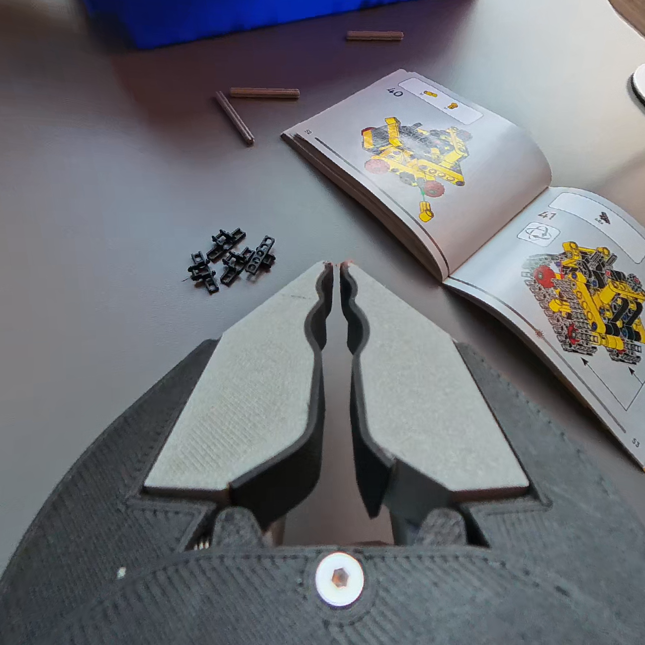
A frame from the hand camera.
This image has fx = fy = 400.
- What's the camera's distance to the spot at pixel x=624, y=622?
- 50 mm
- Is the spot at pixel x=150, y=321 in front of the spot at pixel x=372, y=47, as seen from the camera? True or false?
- true
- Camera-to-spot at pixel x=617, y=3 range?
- 211 mm
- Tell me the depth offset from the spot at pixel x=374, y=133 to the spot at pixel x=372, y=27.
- 53 mm
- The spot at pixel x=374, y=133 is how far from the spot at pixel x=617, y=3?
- 158 mm
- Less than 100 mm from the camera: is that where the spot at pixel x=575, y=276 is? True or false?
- false
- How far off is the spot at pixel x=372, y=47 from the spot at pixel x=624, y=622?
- 303 mm
